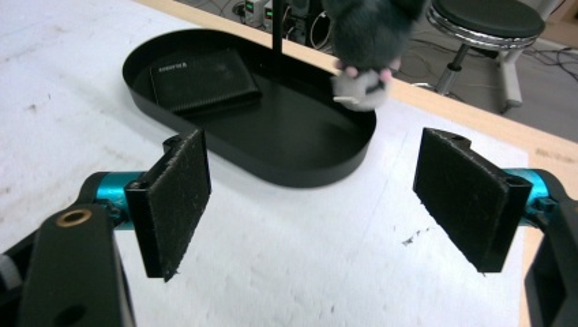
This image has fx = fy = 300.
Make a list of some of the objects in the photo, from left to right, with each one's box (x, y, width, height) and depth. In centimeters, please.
- black oval tray: [123, 30, 253, 158], 31.5 cm
- black wallet: [150, 49, 110, 65], 33.6 cm
- black round stool: [427, 0, 118, 110], 79.0 cm

